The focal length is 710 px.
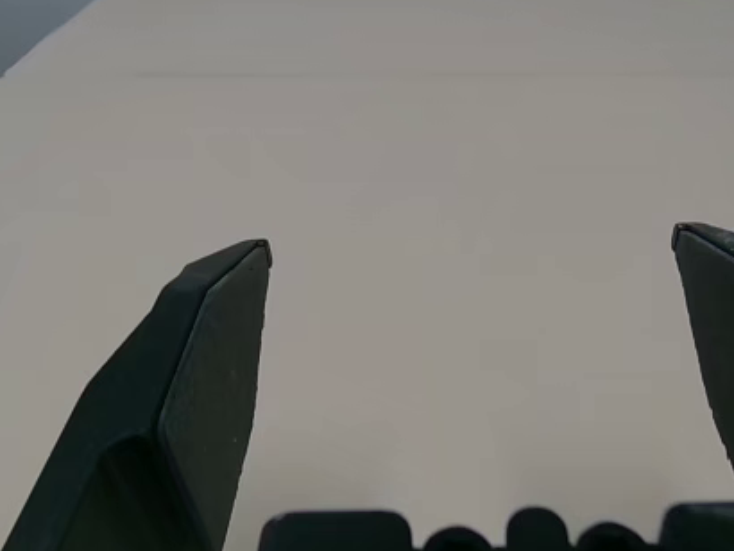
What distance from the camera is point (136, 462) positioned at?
0.080 m

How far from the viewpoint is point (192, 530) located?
3.47 inches

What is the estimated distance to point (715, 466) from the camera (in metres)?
0.189

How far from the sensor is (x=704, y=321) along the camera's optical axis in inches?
4.17

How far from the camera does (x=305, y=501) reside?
18.5cm

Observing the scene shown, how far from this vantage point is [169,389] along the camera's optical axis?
0.085m

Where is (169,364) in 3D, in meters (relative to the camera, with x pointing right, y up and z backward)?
(-0.023, -0.011, -0.088)

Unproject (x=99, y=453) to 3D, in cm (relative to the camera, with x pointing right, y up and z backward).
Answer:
(-2.7, -1.8, -7.7)

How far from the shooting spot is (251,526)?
18.0 centimetres

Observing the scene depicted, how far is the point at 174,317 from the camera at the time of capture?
3.77 inches

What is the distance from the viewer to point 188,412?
89mm
